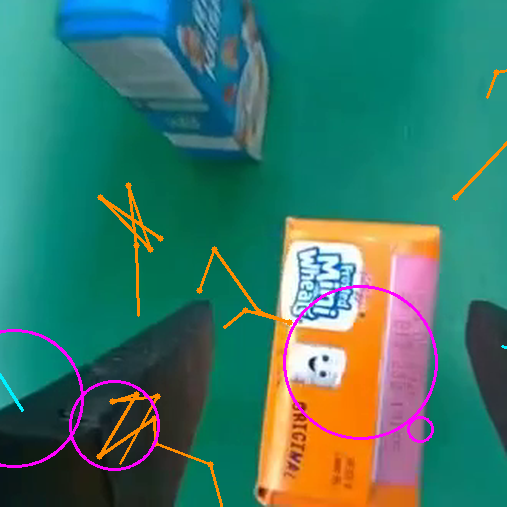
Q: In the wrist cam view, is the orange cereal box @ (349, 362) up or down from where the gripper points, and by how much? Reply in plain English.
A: In the gripper's frame, the orange cereal box @ (349, 362) sits relative to its pointing line, up or down, at 0.5 inches down.
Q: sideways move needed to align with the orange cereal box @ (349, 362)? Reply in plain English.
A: The side-to-side move that centers the gripper on the orange cereal box @ (349, 362) is 0.1 inches right.
